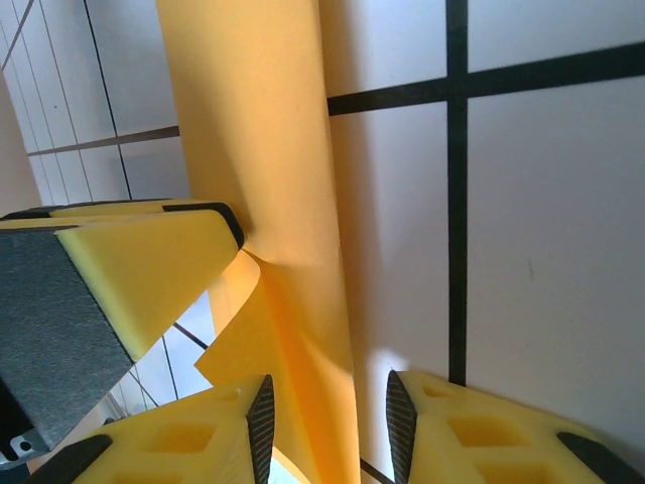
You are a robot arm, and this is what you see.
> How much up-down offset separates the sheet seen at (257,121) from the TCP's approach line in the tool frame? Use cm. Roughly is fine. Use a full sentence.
From the hand camera's perspective, the sheet seen at (257,121) is offset from the gripper centerline by 5 cm up.
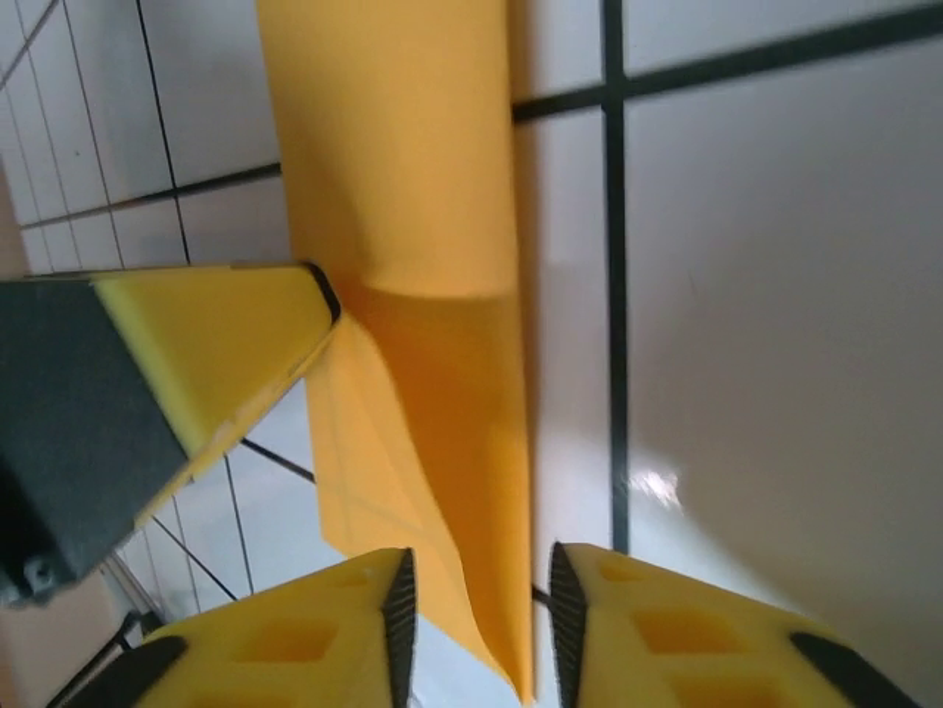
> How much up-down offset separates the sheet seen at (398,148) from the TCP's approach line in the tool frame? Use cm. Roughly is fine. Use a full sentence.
From the hand camera's perspective, the sheet seen at (398,148) is offset from the gripper centerline by 6 cm up.
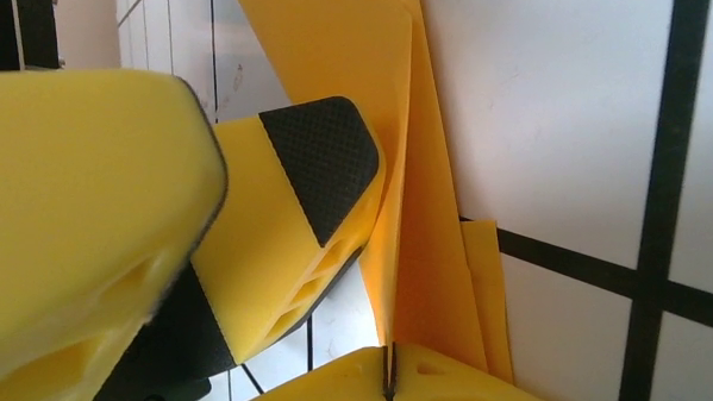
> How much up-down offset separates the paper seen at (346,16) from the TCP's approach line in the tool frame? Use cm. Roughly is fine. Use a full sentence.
From the hand camera's perspective, the paper seen at (346,16) is offset from the gripper centerline by 6 cm up.
